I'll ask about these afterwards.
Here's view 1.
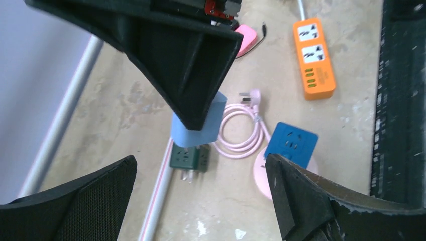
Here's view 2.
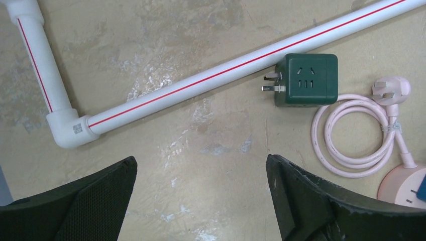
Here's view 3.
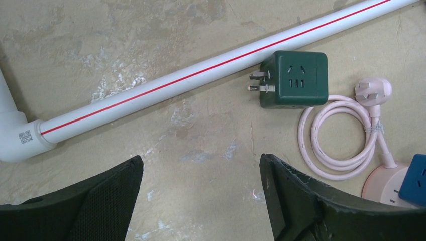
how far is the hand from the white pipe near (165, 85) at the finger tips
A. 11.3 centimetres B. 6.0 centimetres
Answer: A. 11.3 centimetres
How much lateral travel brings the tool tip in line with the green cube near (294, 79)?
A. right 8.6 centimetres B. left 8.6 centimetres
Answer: A. right 8.6 centimetres
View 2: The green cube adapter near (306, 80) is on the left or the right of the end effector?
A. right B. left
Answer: A. right
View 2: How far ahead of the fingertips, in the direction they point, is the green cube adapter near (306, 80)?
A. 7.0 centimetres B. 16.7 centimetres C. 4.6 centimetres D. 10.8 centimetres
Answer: D. 10.8 centimetres
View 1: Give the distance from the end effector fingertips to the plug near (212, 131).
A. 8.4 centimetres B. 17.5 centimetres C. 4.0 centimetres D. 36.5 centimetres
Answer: C. 4.0 centimetres
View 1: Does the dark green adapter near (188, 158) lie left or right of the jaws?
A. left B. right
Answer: A. left
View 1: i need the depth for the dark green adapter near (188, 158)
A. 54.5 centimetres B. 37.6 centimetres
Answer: B. 37.6 centimetres
